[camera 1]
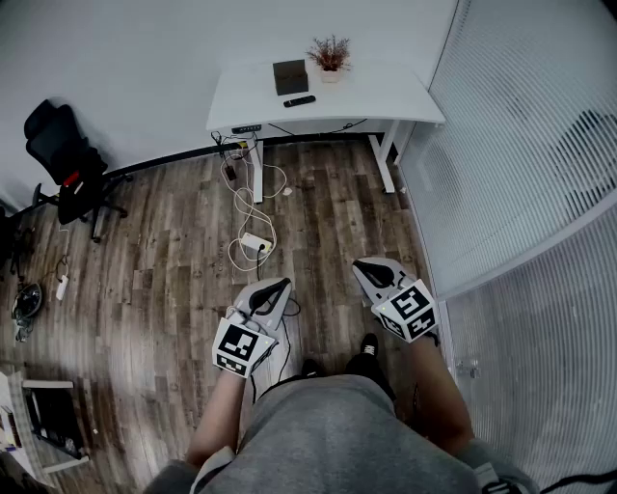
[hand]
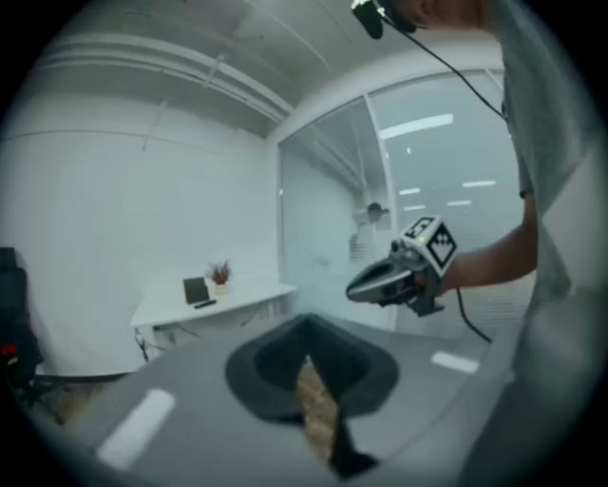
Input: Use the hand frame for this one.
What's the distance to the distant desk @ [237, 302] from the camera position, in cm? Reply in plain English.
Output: Maybe 86.8 centimeters.
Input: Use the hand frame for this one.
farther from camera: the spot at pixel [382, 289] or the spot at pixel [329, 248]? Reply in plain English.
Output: Looks like the spot at pixel [329, 248].
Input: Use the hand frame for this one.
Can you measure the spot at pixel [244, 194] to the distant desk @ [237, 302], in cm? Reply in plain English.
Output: It comes to 116.0 centimeters.
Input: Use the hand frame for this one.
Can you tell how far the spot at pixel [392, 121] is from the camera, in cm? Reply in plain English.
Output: Approximately 72.5 centimeters.
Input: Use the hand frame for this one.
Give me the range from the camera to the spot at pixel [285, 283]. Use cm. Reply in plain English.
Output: The camera is 142.2 centimeters from the spot at pixel [285, 283].
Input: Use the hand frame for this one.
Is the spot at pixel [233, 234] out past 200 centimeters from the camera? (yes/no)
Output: No.
